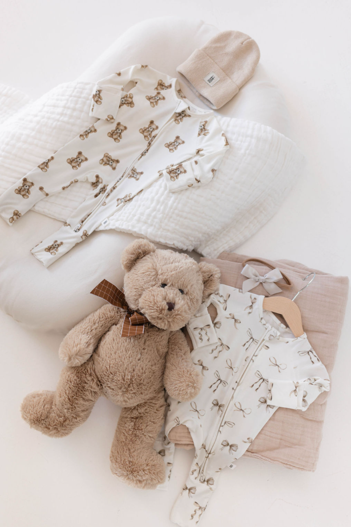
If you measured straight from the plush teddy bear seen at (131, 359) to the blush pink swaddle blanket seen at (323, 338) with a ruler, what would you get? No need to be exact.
Looks like 31 cm.
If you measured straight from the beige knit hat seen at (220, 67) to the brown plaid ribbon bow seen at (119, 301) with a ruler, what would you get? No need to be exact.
Looks like 44 cm.
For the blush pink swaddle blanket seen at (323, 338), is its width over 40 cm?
No
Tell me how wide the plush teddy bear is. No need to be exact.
About 21 cm, judging by the image.
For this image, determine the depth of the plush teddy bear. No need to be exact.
The depth is 64 cm.
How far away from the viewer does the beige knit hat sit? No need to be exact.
78 cm from the camera.
